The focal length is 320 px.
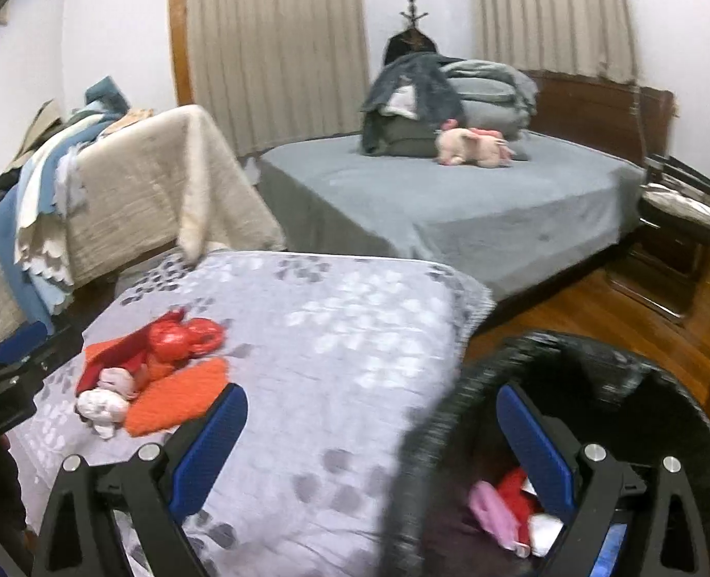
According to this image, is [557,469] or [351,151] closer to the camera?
[557,469]

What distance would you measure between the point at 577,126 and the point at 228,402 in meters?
2.559

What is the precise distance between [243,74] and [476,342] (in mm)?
2404

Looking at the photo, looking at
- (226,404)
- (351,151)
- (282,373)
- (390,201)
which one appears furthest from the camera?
(351,151)

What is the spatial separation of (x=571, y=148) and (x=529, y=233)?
3.982 feet

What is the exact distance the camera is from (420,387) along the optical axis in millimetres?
265

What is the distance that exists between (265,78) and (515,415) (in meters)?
2.655

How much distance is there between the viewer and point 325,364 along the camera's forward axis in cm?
30.6

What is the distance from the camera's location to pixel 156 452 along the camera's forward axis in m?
0.063

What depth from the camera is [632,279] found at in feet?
3.538

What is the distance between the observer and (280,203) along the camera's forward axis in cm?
159.7

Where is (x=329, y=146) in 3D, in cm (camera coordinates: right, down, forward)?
(-15.6, -82.7, 171.9)

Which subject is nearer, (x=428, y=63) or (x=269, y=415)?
(x=269, y=415)

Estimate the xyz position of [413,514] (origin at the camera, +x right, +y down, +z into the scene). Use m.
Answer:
(0.032, 0.132, 0.148)

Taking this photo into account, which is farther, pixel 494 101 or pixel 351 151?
pixel 351 151

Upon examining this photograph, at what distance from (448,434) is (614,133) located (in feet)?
7.701

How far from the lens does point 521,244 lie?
2.739 ft

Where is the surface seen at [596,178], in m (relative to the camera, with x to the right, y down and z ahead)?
(1.013, -0.486, 0.996)

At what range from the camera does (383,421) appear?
0.238 metres

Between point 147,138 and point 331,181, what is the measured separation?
2.172 ft

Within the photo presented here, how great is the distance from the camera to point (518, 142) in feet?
3.869

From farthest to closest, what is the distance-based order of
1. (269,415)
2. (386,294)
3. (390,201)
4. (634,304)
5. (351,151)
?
1. (351,151)
2. (634,304)
3. (390,201)
4. (386,294)
5. (269,415)

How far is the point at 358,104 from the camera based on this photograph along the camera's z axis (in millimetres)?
2414
